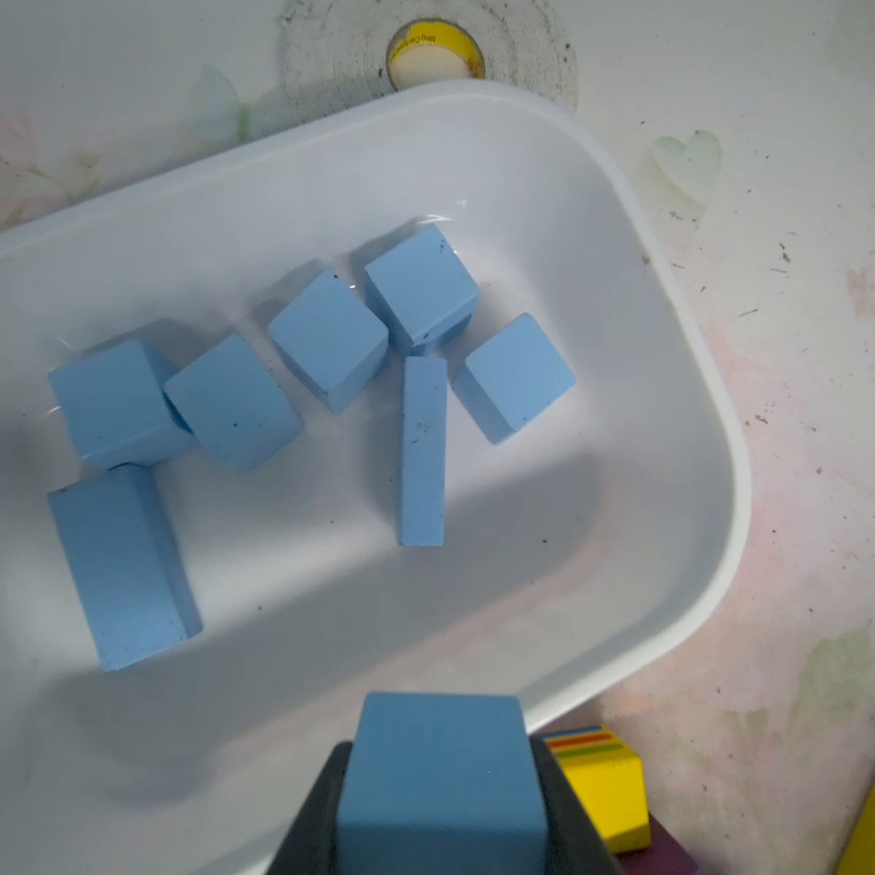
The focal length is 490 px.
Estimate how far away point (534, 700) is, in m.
0.136
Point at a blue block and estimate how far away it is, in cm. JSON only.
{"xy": [111, 523], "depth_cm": 16.3}
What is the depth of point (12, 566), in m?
0.169
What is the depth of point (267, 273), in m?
0.170
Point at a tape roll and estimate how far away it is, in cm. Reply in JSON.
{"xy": [345, 38], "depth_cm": 19.9}
